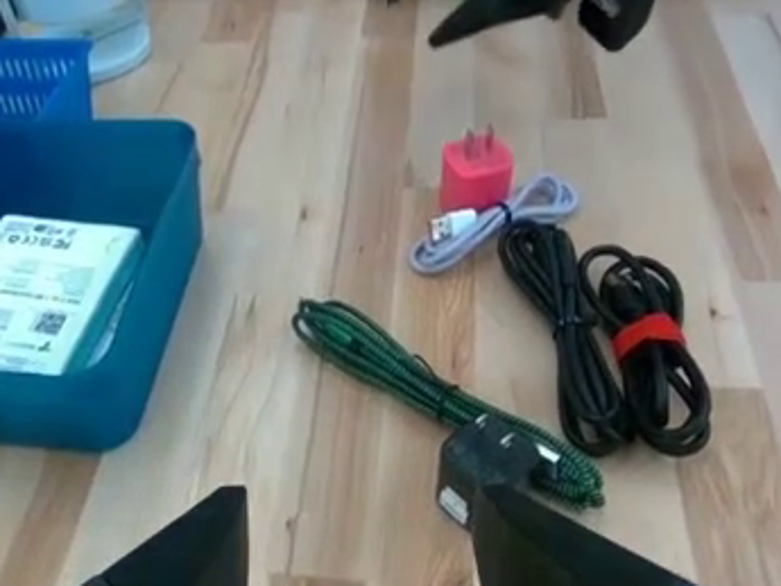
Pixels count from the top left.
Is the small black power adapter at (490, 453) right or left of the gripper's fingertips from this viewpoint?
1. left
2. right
2. right

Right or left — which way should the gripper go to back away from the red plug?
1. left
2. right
1. left

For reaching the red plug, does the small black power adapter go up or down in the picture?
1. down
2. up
2. up

